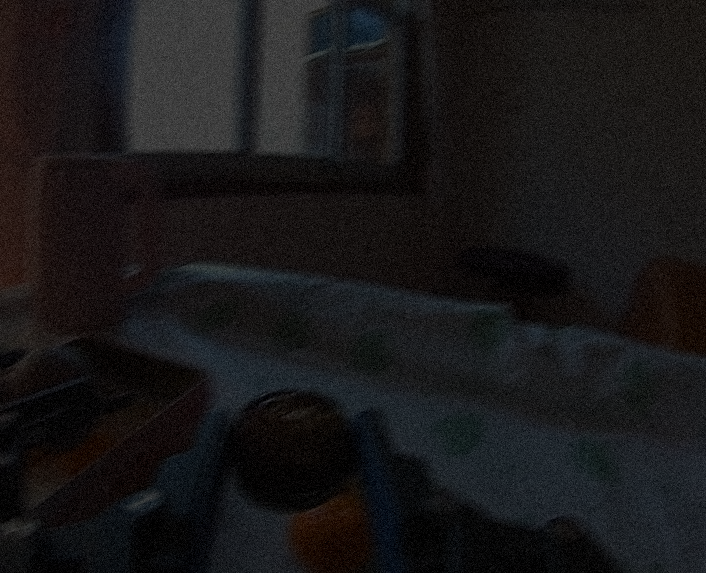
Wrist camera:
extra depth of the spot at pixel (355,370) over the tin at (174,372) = 11 cm.
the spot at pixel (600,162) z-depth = 203 cm.
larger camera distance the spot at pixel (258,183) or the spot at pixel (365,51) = The spot at pixel (365,51).
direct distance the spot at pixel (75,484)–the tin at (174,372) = 15 cm.
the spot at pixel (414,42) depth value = 216 cm.
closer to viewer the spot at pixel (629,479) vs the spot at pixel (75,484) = The spot at pixel (75,484).
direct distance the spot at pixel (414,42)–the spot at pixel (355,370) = 233 cm.
